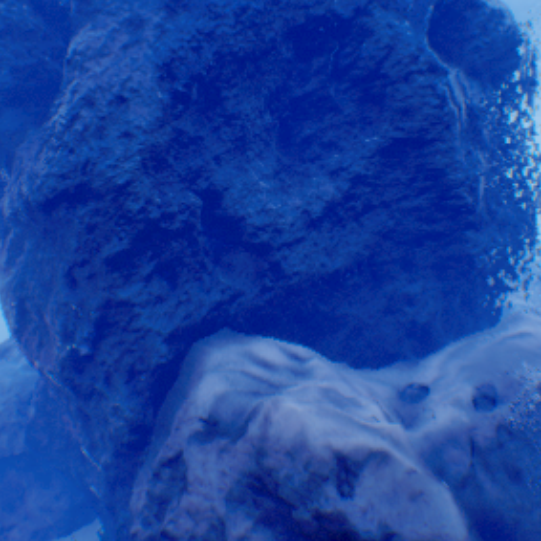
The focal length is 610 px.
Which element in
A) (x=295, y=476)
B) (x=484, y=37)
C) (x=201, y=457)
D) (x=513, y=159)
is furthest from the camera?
(x=513, y=159)

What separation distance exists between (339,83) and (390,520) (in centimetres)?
509

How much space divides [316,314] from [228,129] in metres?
2.75

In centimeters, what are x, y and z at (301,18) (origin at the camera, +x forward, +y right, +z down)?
(717, 38, -314)

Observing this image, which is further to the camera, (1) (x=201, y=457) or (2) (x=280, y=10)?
(2) (x=280, y=10)

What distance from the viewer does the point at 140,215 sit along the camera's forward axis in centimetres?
691

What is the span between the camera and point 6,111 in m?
7.80

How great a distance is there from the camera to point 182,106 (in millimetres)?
7089

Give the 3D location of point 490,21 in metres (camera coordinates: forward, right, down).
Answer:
(7.51, 2.87, -3.25)

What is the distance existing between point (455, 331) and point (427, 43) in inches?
166

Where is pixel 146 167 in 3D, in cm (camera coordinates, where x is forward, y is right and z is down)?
(686, -141, -121)

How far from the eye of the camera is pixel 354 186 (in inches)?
308

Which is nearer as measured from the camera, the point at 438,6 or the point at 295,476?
the point at 295,476

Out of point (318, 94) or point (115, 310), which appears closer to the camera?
point (115, 310)

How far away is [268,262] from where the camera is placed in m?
7.75

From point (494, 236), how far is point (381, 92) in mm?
2583

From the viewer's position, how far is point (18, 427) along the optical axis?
1003 centimetres

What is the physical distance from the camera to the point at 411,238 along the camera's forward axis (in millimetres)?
8212

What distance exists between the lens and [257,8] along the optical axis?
709cm

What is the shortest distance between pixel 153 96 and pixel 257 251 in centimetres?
228

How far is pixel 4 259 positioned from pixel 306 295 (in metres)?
3.94

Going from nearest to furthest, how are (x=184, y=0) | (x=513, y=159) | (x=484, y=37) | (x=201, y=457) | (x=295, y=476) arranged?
(x=295, y=476) → (x=201, y=457) → (x=184, y=0) → (x=484, y=37) → (x=513, y=159)

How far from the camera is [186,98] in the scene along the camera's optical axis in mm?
7110
